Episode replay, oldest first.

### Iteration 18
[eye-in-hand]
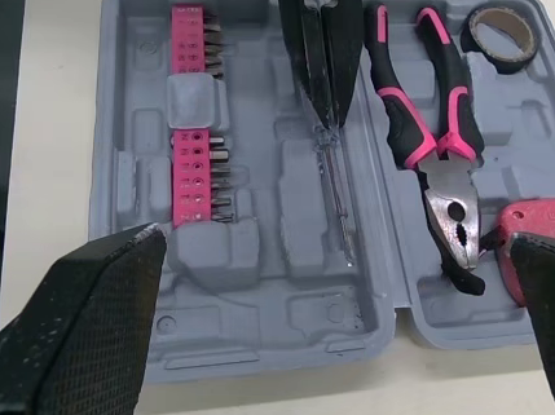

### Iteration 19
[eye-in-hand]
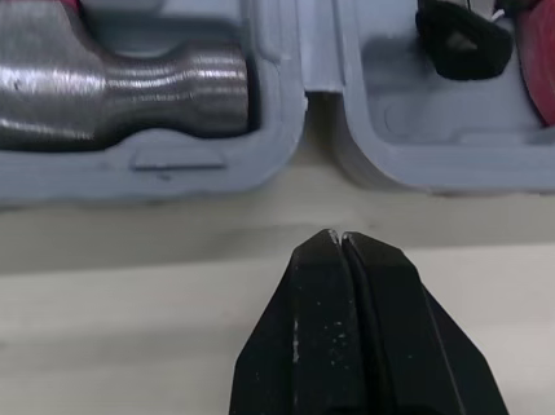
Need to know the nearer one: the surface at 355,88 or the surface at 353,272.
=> The surface at 353,272.
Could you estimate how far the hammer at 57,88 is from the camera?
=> 9.3 cm.
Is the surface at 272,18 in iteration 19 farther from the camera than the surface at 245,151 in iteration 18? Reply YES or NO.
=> NO.
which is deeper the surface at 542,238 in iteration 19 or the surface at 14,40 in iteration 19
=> The surface at 542,238 in iteration 19.
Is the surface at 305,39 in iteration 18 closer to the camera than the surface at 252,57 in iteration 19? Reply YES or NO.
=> NO.
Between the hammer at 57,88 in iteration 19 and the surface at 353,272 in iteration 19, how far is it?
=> 6.2 cm.
